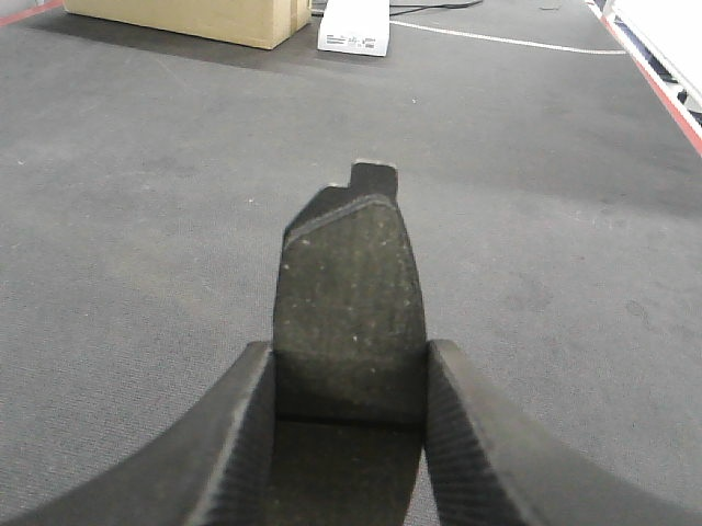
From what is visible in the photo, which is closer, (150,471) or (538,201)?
(150,471)

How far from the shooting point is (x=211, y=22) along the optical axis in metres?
1.059

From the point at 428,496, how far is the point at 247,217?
1.148ft

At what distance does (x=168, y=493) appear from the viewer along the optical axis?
0.063 meters

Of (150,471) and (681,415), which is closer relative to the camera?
(150,471)

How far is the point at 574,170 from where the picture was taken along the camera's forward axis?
0.766 metres

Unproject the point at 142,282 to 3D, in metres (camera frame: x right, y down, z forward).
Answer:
(-0.191, 0.035, 0.499)

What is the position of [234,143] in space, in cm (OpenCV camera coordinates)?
(-15.8, -13.9, 73.9)

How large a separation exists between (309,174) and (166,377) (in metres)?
0.343

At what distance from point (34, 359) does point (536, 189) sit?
59.1 centimetres

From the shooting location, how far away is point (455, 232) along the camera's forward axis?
0.612 m

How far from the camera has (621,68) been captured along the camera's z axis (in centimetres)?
117.4

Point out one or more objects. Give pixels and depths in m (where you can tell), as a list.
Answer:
- white cable (505, 41)
- belt (351, 307): 0.125 m

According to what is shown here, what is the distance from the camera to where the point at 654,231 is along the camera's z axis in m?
0.653

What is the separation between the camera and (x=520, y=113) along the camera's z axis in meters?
0.924

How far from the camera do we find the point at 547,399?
1.419ft

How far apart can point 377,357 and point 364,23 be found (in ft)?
3.572

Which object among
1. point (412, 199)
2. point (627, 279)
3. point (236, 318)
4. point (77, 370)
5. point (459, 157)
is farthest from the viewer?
point (459, 157)
